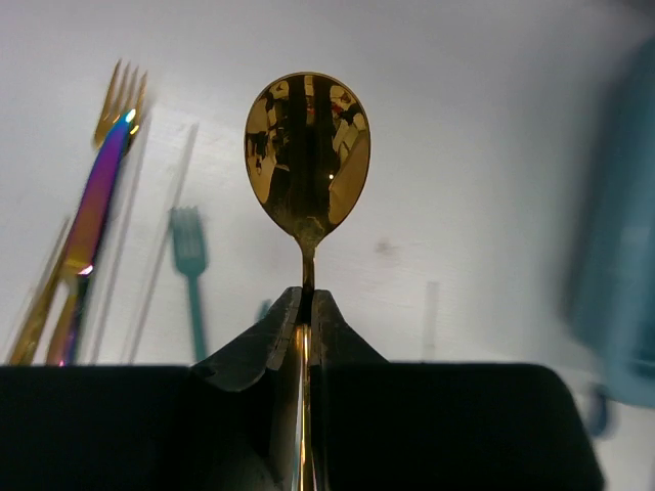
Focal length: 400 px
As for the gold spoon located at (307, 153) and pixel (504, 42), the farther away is pixel (504, 42).
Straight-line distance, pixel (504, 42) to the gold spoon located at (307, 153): 32 cm.
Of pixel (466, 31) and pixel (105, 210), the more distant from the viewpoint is pixel (466, 31).
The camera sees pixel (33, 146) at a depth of 26 cm.
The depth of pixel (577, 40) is 37 cm.
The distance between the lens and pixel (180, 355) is 29 cm.
